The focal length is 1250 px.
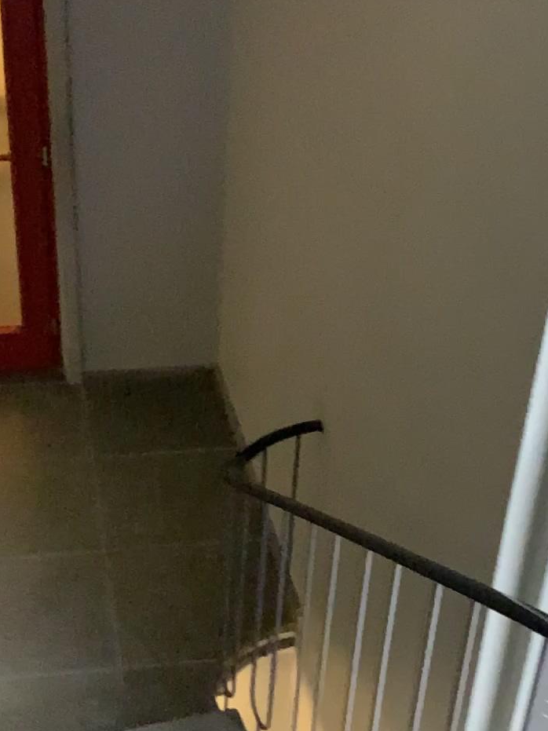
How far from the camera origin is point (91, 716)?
4130 millimetres

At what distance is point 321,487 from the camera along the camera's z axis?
419 cm

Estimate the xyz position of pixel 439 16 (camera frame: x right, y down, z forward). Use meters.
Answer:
(0.37, -0.79, 2.92)

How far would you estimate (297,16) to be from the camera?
13.9 ft

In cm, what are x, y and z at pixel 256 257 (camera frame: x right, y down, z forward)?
(-7, -43, 502)

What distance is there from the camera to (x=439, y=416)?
310 centimetres

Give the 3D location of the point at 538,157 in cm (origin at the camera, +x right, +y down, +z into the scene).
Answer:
(50, -39, 244)

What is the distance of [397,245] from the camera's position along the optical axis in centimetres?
334

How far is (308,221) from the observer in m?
4.23

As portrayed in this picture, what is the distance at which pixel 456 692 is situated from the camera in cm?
269

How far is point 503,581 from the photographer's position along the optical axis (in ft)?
8.59

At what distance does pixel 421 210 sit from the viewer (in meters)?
3.13
